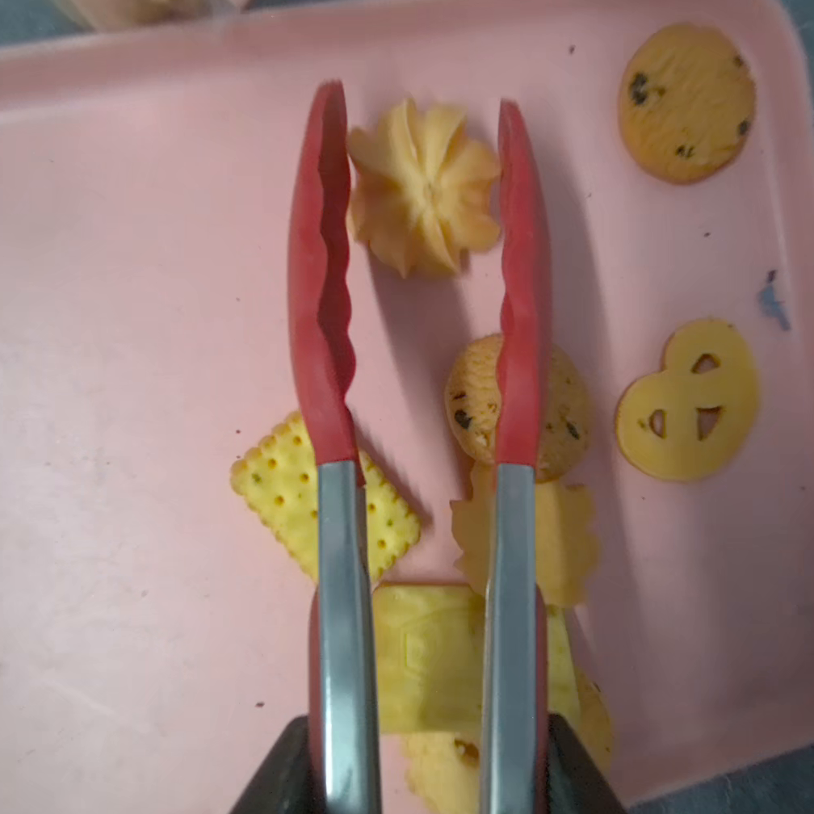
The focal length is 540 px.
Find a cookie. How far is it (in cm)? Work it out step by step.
Location: (687, 87)
Edge pixels: (643, 44), (727, 162)
Apparent size = sqrt((727 - 643)^2 + (162 - 44)^2) = 145 px
True size ≈ 4.1 cm
Depth = focal length * true size / apparent size = 540 * 4.1 / 145 = 15.3 cm
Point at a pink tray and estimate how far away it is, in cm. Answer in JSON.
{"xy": [3, 598], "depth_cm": 14.6}
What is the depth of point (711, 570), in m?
0.173
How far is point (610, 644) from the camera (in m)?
0.169
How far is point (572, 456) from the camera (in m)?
0.150
